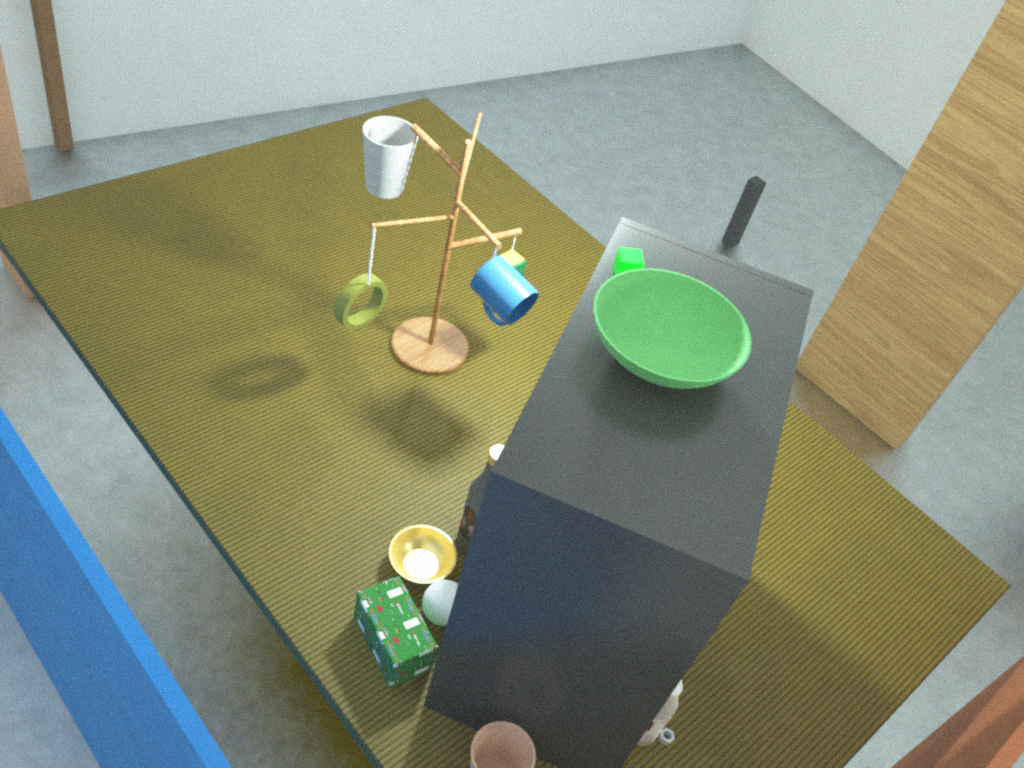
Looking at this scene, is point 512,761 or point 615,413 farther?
point 512,761

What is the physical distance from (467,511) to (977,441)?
84.83 inches

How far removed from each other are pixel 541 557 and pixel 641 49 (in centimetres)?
372.4

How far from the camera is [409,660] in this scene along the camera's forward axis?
1316 mm

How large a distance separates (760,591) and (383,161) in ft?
3.078

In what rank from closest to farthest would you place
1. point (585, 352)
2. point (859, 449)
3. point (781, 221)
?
point (585, 352)
point (859, 449)
point (781, 221)

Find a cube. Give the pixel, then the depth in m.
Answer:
[628,260], 1.199 m

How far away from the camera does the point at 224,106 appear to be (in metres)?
3.358

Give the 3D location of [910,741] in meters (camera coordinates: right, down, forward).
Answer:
(0.925, 0.829, 2.228)

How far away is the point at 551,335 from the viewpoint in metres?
1.923

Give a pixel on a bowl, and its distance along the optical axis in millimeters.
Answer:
(671,328), 1164 millimeters

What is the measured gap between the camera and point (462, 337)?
1.849m

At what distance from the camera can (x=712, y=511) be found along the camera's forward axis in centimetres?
98.5

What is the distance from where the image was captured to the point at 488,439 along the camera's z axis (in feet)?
5.589

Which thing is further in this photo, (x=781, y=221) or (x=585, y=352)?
(x=781, y=221)

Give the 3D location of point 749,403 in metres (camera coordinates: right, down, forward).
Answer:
(0.274, 0.022, 1.107)

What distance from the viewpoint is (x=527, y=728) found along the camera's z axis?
1.280 meters

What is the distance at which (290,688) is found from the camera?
6.663 ft

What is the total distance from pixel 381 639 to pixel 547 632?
0.311 m
